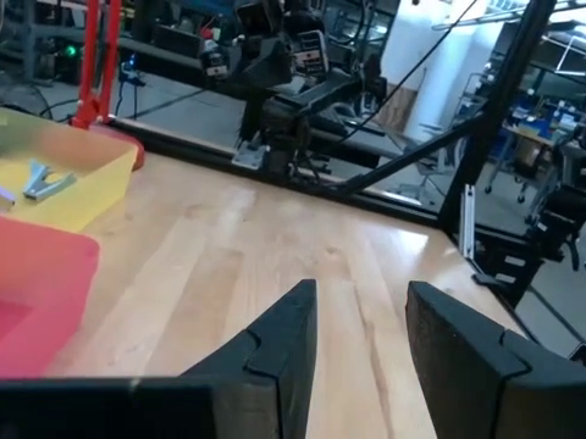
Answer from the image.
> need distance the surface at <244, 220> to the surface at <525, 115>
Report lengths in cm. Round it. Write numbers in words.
Four hundred ninety-nine centimetres.
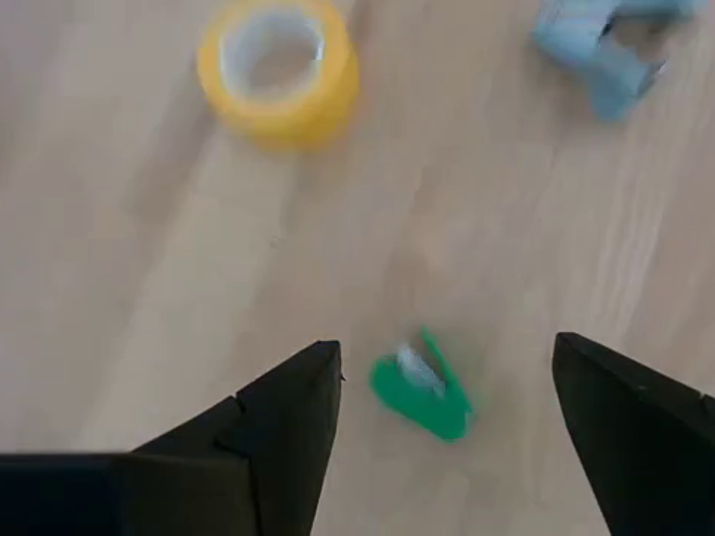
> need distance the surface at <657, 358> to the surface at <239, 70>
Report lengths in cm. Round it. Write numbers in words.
Twenty centimetres.
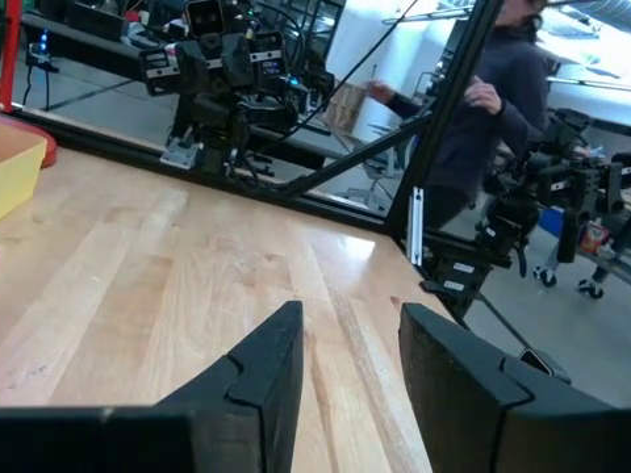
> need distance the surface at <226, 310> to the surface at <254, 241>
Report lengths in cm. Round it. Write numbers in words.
Eighteen centimetres.
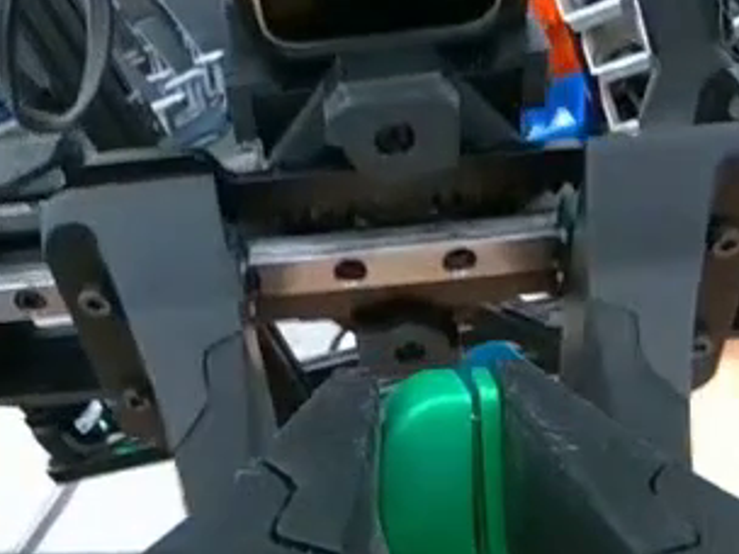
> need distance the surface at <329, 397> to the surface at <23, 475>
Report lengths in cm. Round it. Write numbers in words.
Two hundred eighty-six centimetres.
